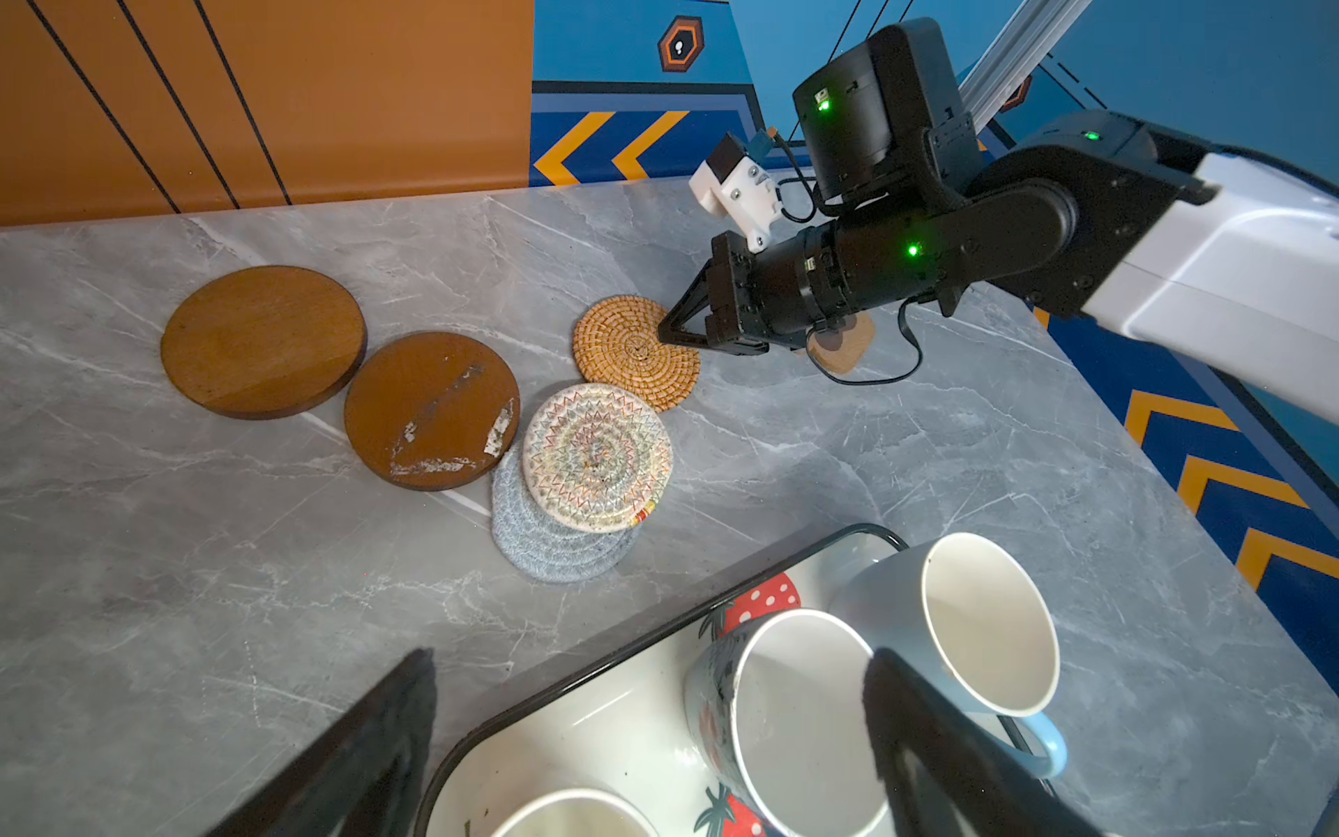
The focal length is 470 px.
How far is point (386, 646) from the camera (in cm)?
26.2
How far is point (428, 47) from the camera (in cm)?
34.3
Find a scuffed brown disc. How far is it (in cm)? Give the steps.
Position in the image: (431, 410)
Endpoints: (432, 331), (432, 491)
Apparent span = 491 - 331 = 160 px
Real span ≈ 11.1 cm
Depth = focal length * real span / apparent span = 470 * 11.1 / 160 = 32.6 cm
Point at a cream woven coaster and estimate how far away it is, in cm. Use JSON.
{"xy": [595, 455], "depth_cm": 33.1}
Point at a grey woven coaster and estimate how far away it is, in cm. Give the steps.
Position in the image: (558, 552)
Endpoints: (491, 485), (610, 568)
Apparent span = sqrt((610 - 491)^2 + (568 - 485)^2) = 145 px
Real span ≈ 9.4 cm
Depth = focal length * real span / apparent span = 470 * 9.4 / 145 = 30.5 cm
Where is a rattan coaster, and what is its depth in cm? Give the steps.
Position in the image: (630, 351)
Endpoints: (576, 321), (698, 375)
Apparent span = sqrt((698 - 576)^2 + (375 - 321)^2) = 133 px
Real span ≈ 10.9 cm
Depth = focal length * real span / apparent span = 470 * 10.9 / 133 = 38.5 cm
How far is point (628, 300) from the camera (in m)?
0.408
